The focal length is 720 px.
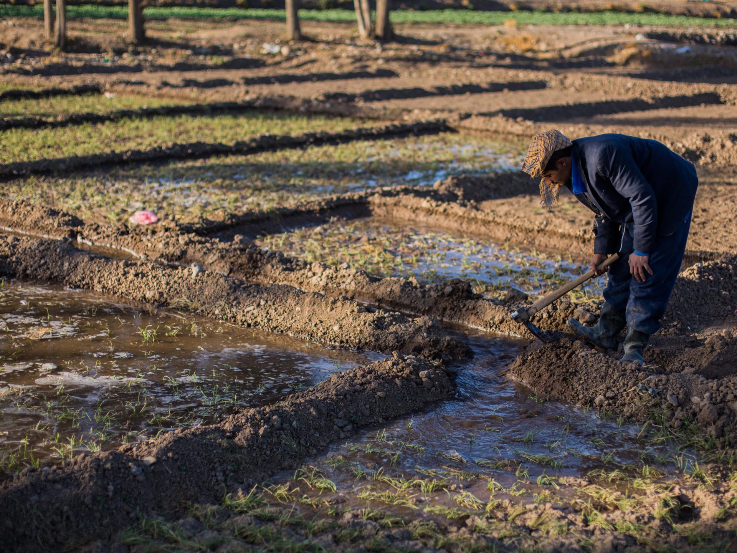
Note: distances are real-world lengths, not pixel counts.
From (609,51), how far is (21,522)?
86.3ft

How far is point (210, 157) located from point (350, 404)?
7741mm

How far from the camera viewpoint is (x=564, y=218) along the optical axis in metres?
8.12

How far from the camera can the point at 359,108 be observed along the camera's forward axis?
14.6m

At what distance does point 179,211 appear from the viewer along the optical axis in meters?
8.25

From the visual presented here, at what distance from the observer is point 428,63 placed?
71.2 ft

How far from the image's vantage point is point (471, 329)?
5.71 m

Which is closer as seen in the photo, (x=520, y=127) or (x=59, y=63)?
(x=520, y=127)

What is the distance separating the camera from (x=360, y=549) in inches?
116

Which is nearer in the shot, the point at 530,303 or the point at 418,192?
the point at 530,303

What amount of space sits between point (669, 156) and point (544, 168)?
0.77m

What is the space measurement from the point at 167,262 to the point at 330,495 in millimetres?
4098

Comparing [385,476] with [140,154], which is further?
[140,154]

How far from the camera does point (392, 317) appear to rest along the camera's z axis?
17.8 feet

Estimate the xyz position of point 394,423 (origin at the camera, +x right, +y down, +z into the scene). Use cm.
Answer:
(15, 86, 424)

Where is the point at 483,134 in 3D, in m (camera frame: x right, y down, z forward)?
(2.11, -2.60, 13.25)

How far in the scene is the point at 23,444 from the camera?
12.8 ft

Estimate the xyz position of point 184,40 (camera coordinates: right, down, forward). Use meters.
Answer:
(-6.73, -8.67, 26.58)

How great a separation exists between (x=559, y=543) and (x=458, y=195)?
250 inches

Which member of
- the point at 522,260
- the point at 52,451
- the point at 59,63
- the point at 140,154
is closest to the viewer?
the point at 52,451

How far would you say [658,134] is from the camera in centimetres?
1202

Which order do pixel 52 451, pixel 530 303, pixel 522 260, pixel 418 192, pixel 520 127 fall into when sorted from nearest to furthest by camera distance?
1. pixel 52 451
2. pixel 530 303
3. pixel 522 260
4. pixel 418 192
5. pixel 520 127

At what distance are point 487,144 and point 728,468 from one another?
30.6 ft
